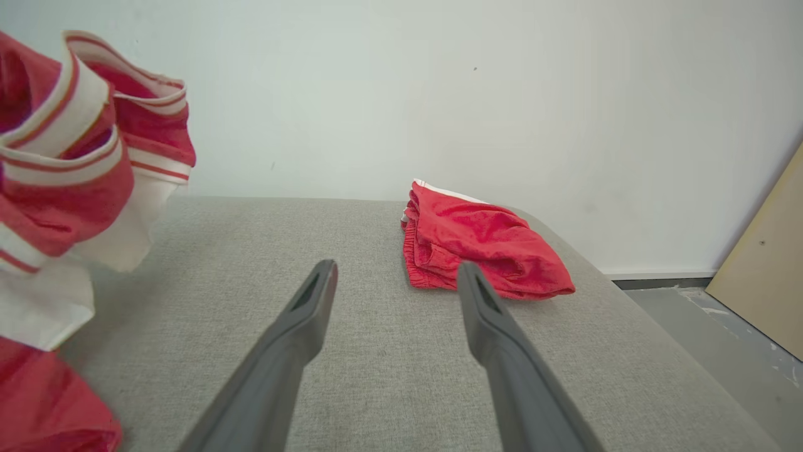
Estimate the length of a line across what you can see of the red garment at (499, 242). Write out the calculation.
Real size: about 13.4 cm
Endpoints: (405, 232), (552, 249)
Apparent size = sqrt((552 - 405)^2 + (249 - 232)^2) = 148 px
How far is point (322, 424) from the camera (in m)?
0.177
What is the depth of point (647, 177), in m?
0.737
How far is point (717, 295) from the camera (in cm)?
95.0
